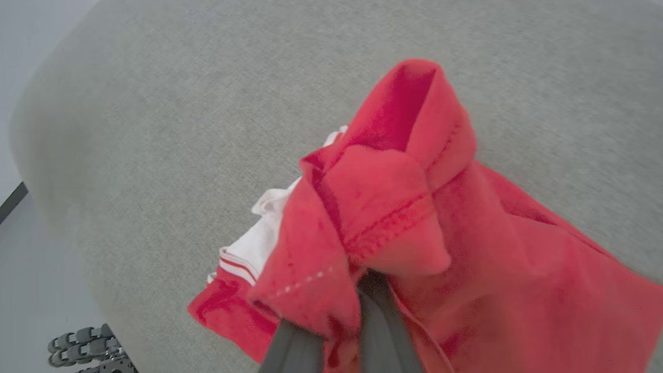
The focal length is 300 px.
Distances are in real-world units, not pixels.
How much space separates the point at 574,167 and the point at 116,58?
16.15 inches

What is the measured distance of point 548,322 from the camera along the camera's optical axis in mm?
148

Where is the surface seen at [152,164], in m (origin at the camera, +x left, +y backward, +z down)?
(0.151, -0.250, -0.018)

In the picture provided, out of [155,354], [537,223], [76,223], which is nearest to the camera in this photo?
[537,223]

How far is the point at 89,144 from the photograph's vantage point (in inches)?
11.12

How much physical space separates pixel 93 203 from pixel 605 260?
14.93 inches

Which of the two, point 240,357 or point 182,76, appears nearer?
point 240,357

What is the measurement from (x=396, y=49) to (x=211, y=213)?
0.19m

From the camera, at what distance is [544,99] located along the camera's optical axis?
19.3 cm

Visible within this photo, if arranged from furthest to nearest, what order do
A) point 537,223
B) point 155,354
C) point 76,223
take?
point 76,223
point 155,354
point 537,223

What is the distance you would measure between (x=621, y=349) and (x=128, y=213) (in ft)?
1.12

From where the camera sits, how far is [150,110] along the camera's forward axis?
0.27 m

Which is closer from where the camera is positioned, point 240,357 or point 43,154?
point 240,357

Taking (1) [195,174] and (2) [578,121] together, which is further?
(1) [195,174]

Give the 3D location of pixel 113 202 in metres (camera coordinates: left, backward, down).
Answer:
(0.191, -0.257, 0.014)

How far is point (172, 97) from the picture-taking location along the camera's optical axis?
26.4cm

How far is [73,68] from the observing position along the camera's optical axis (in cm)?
31.9

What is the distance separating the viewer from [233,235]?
0.21 meters

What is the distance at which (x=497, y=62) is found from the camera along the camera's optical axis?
8.23 inches

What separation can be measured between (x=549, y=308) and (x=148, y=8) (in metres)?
0.44

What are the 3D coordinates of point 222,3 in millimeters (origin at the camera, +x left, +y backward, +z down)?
(109, -293, -184)

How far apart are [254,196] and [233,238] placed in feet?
0.11

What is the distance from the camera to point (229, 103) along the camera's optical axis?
245 millimetres
